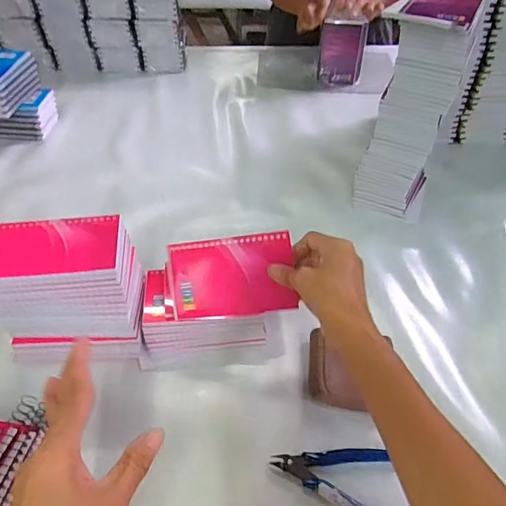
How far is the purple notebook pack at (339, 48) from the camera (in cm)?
104.3
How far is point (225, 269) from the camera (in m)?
0.476
